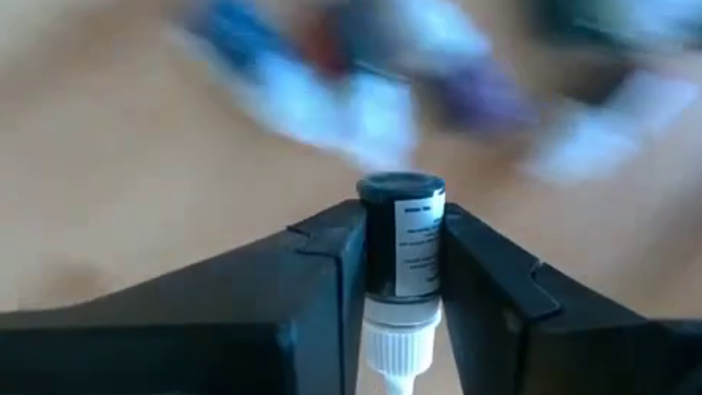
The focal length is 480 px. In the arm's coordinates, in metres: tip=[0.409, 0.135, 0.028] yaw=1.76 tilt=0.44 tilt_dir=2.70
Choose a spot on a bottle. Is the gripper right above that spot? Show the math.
Bottle: pixel (401, 196)
Where the gripper would land: (365, 199)
Gap right in the picture ≈ -0.010 m (measured in the arm's xy plane; from this camera angle, the point appears right of the landing spot)
Gap up in the picture ≈ 0.008 m
Picture right, in the arm's axes = (cos(yaw), sin(yaw)) = (cos(1.76), sin(1.76)) = (-0.188, 0.982)
Picture up, in the arm's axes = (-sin(yaw), cos(yaw)) = (-0.982, -0.188)
Move = gap right × picture right + gap up × picture up = -0.010 × (-0.188, 0.982) + 0.008 × (-0.982, -0.188) = (-0.006, -0.011) m
Target = tip + move = (0.409, 0.135) + (-0.006, -0.011) = (0.403, 0.124) m
Distance to move = √((-0.006)² + (-0.011)²) = 0.013 m
Lined up (within 0.02 m)? 0.013 < 0.02, so yes
